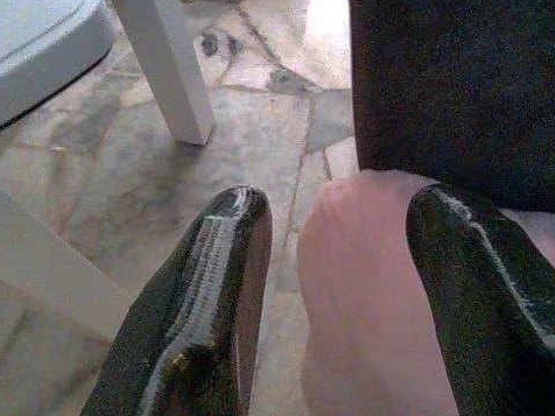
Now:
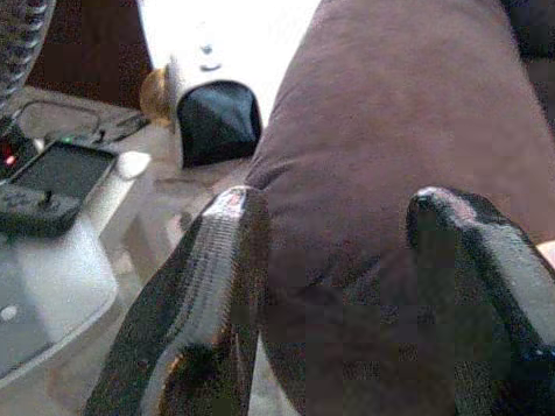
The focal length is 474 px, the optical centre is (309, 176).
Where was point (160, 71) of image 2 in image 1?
out of view
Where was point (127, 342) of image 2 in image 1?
on the gripper
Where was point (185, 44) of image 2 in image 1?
out of view
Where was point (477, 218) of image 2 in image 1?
on the gripper
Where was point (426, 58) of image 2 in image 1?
out of view
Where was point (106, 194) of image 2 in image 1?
out of view
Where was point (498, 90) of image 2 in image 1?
out of view
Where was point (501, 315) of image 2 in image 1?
on the gripper
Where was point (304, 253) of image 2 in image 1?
out of view
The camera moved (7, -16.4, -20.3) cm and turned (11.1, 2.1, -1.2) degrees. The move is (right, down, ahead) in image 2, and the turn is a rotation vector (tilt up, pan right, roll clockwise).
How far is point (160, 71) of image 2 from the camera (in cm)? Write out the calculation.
In image 1: out of view, so can't triangulate
Depth by eye ≈ 102.3 cm
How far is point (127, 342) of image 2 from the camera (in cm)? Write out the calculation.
In image 1: it moves with the camera, so can't triangulate
Depth by eye ≈ 6.1 cm
